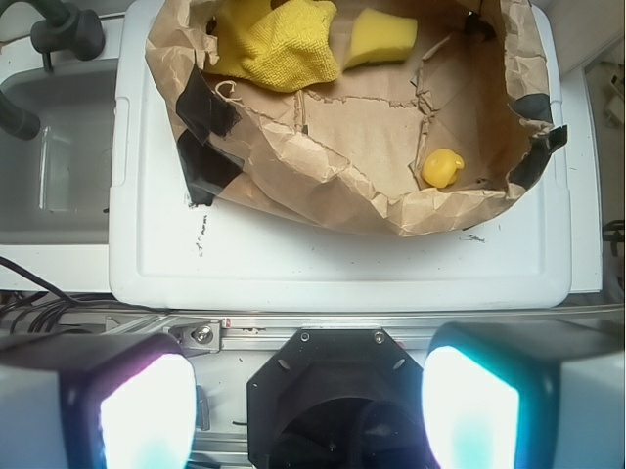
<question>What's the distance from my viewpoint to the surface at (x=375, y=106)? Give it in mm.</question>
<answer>281 mm</answer>
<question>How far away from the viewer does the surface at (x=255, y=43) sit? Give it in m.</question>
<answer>0.253 m</answer>
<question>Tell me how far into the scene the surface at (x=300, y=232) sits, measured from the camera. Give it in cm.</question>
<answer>28.2 cm</answer>
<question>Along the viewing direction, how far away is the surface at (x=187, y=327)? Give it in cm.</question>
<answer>28.5 cm</answer>
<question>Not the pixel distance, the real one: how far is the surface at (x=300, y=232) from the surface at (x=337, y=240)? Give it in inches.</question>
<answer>1.3 in</answer>
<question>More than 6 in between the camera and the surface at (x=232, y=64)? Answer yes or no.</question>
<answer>yes</answer>
